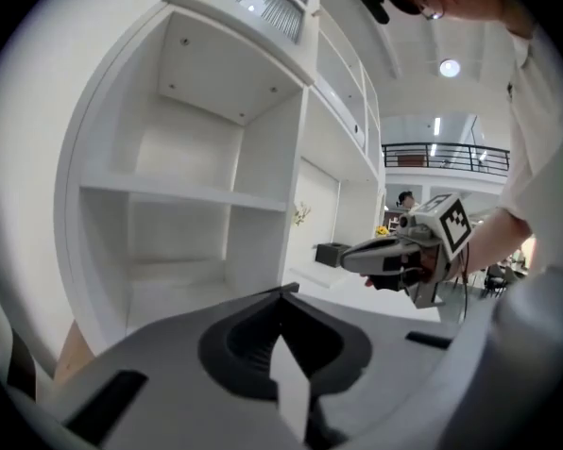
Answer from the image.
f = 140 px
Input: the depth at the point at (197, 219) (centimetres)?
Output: 36.4 cm
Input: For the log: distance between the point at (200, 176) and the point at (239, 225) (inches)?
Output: 6.8 in
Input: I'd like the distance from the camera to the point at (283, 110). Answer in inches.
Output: 9.6 in
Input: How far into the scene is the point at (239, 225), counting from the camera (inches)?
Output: 13.5 in
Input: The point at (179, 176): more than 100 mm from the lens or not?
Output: yes
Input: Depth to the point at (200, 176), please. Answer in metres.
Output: 0.339 m
